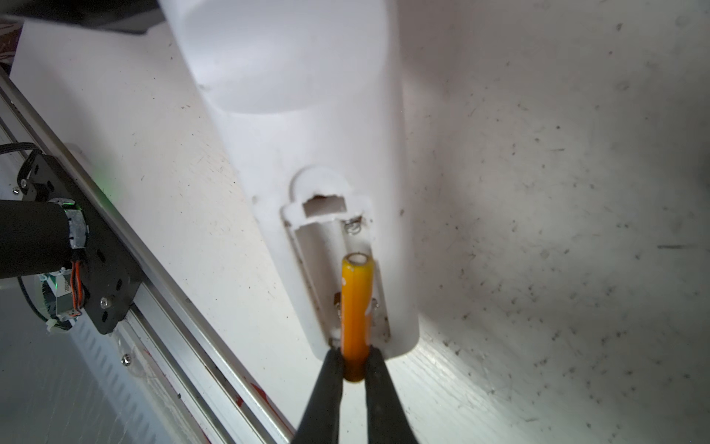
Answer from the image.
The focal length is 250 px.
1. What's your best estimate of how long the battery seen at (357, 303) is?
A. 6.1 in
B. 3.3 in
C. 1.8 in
C
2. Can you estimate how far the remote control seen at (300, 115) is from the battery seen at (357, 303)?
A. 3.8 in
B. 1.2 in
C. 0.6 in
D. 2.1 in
D
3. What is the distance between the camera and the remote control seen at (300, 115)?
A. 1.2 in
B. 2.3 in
B
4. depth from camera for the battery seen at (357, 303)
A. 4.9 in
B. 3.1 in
B
